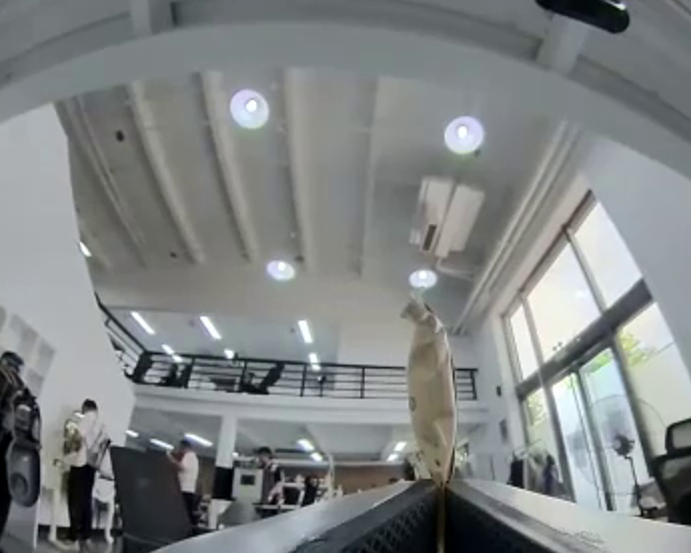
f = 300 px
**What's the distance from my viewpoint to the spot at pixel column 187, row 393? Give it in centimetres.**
605.8 centimetres.

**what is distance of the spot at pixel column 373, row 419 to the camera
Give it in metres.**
5.711 metres.

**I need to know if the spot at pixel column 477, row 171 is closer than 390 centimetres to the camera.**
No.

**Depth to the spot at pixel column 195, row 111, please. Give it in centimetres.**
519.1 centimetres.

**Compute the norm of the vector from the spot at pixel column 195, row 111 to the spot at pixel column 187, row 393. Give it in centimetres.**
529.9 centimetres.

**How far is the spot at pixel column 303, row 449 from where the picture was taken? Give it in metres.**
6.991 metres.

